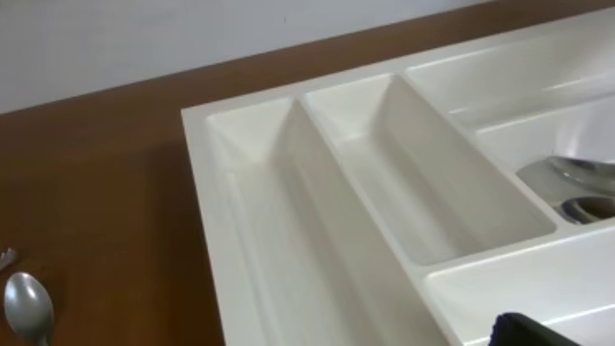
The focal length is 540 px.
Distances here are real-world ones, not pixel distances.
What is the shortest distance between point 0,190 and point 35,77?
0.570 ft

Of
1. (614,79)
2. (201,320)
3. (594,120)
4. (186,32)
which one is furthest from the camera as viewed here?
(186,32)

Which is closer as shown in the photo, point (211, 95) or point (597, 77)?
point (597, 77)

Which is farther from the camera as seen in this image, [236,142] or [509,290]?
[236,142]

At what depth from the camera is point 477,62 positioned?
455 millimetres

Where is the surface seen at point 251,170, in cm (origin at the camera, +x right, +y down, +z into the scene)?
(-4.6, -0.2, 43.0)

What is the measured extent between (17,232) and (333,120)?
0.264m

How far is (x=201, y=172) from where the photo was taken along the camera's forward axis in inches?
13.66

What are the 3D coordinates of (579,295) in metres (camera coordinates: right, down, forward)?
(0.135, 0.061, 0.293)

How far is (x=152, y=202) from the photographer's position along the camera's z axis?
411mm

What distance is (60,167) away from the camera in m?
0.467

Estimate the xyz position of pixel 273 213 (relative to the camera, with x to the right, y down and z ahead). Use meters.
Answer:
(-0.026, 0.029, 0.387)

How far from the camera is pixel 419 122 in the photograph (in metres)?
0.400

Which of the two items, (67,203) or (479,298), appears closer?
(479,298)

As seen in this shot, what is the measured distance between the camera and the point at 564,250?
278 mm

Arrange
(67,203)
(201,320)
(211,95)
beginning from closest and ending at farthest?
(201,320)
(67,203)
(211,95)

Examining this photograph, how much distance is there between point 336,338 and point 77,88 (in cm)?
44.0

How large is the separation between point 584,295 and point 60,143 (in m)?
0.442

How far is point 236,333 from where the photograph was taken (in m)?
0.241

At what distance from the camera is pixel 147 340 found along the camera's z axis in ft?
1.000

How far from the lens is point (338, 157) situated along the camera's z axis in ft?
1.134

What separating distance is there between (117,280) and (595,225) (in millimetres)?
275

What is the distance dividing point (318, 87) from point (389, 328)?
210 millimetres
